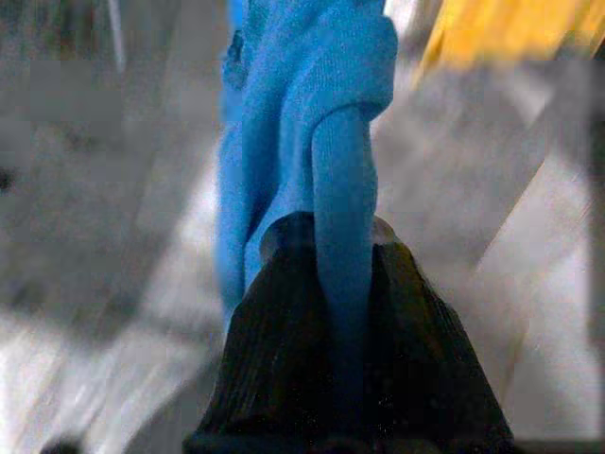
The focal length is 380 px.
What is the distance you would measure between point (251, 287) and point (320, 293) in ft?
0.04

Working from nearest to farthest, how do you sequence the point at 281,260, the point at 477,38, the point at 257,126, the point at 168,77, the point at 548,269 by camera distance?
the point at 281,260, the point at 257,126, the point at 477,38, the point at 548,269, the point at 168,77

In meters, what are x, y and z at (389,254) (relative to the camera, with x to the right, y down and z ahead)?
(0.016, 0.006, 0.070)

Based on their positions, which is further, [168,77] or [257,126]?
[168,77]

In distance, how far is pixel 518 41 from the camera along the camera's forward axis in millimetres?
614

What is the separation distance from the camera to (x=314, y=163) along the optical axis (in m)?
0.07

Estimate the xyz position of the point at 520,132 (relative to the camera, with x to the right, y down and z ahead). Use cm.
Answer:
(46.7, -19.6, 81.3)

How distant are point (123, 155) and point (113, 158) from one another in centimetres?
2.0

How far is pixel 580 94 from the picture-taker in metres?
0.85

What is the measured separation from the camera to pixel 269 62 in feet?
0.31

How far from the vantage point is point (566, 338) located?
67.6 centimetres

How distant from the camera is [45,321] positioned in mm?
660

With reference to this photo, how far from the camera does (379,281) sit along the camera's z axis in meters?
0.07

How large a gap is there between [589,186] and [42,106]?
1.19m

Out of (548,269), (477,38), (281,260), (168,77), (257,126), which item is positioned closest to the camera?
(281,260)

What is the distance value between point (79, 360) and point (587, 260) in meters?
0.93

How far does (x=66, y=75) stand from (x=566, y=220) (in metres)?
1.13

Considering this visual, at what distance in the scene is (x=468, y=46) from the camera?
1.992 ft

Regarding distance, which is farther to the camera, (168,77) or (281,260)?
(168,77)

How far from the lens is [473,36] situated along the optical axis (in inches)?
23.10

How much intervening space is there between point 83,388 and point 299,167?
2.304 feet

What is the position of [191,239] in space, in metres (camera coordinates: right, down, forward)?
(-0.208, 0.029, 0.715)

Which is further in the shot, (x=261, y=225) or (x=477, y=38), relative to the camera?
(x=477, y=38)
